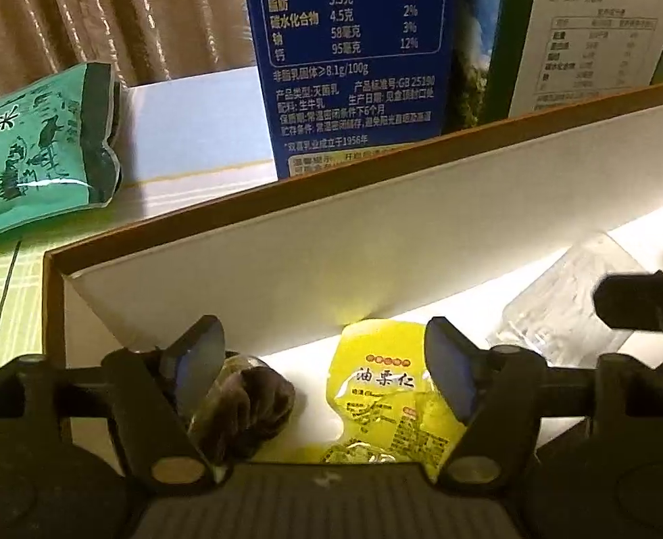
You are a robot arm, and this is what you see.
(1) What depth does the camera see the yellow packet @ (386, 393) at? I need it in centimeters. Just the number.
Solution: 21.0
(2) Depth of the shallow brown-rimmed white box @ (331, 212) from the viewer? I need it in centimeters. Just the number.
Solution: 16.9
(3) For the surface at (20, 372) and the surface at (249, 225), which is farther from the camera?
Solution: surface at (249, 225)
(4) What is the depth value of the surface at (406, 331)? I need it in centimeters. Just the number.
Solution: 22.7
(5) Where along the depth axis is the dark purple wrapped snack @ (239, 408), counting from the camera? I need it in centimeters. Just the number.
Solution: 18.4
